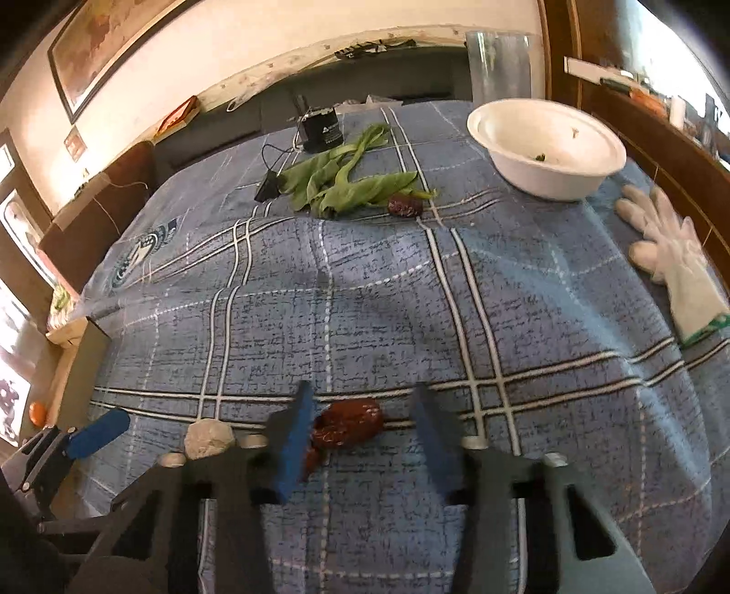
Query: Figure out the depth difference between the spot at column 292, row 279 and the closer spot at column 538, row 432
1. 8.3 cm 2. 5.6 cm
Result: 1
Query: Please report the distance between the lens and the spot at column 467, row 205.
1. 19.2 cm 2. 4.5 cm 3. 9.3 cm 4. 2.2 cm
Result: 1
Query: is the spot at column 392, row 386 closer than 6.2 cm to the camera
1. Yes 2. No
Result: 2
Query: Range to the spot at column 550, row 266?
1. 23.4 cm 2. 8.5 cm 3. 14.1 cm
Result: 3
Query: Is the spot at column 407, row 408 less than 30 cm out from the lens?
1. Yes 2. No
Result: 1
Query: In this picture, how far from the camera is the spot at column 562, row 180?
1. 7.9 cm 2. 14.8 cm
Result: 2
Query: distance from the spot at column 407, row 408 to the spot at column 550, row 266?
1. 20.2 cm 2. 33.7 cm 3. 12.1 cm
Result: 3
